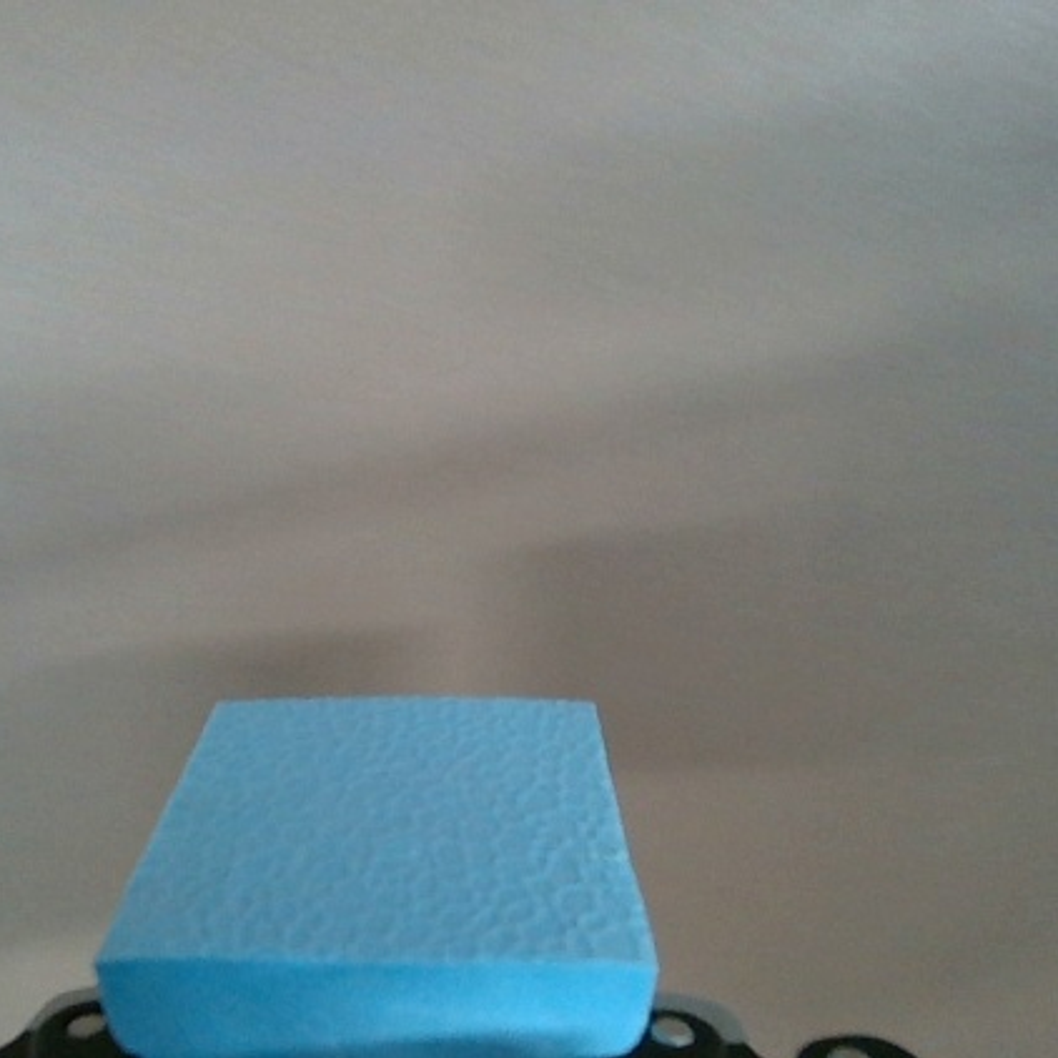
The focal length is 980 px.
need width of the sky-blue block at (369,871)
Approximately 0.062 m
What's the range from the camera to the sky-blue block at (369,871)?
Approximately 0.122 m
